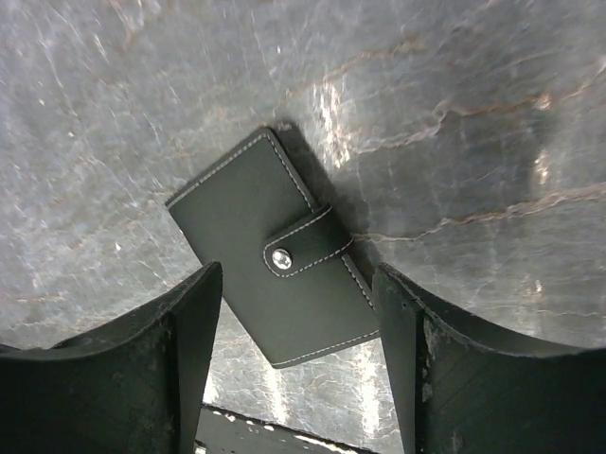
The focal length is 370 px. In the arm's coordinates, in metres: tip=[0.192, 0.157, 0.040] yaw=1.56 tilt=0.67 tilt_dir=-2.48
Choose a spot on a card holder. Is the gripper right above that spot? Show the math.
Card holder: at (295, 290)
Going straight down, the gripper lands at: (310, 257)
Gap right in the image ≈ -0.009 m
Gap up in the image ≈ -0.020 m
Image right, in the arm's axes = (cos(yaw), sin(yaw)) = (cos(1.56), sin(1.56)) = (0.011, 1.000)
Image up, in the arm's axes = (-sin(yaw), cos(yaw)) = (-1.000, 0.011)
Move = gap right × image right + gap up × image up = -0.009 × (0.011, 1.000) + (-0.020) × (-1.000, 0.011) = (0.020, -0.009) m
Goal = tip + move = (0.192, 0.157) + (0.020, -0.009) = (0.212, 0.148) m
Distance to move = √(0.020² + (-0.009)²) = 0.022 m
Lined up (within 0.02 m)? 0.022 ≥ 0.02, so no
